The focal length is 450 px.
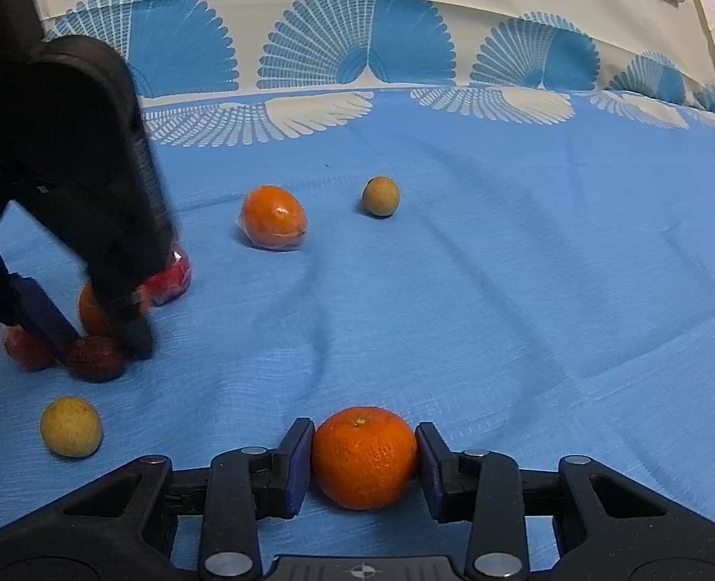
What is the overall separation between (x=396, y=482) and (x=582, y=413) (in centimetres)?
9.4

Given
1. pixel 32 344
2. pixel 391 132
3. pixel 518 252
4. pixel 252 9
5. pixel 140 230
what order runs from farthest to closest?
pixel 252 9
pixel 391 132
pixel 518 252
pixel 32 344
pixel 140 230

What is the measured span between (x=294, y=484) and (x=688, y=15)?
114.8cm

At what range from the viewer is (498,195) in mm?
322

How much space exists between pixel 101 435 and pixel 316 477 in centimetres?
9.3

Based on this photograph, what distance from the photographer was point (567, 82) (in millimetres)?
649

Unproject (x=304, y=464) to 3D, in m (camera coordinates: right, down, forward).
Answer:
(-0.014, 0.046, 0.115)

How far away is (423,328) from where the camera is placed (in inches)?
8.18

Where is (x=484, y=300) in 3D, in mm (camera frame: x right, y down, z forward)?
(64, 4, 225)

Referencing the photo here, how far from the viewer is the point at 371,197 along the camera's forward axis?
0.967ft

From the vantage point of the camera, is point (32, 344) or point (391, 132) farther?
point (391, 132)

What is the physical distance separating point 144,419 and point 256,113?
39.1cm

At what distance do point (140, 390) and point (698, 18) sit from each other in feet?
3.974

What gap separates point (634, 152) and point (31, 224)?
0.601m

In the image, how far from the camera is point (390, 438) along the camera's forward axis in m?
0.121

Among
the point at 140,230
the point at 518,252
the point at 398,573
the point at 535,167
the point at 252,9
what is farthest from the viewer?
the point at 252,9

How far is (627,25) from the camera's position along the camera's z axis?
0.625m

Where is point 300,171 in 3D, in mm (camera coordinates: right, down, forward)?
(-44, -92, 345)

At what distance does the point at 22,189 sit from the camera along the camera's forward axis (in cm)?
10.4

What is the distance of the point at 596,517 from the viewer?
0.063m

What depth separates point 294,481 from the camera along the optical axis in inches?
3.92

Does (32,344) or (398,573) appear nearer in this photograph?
(398,573)

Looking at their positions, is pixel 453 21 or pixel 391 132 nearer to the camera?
pixel 391 132
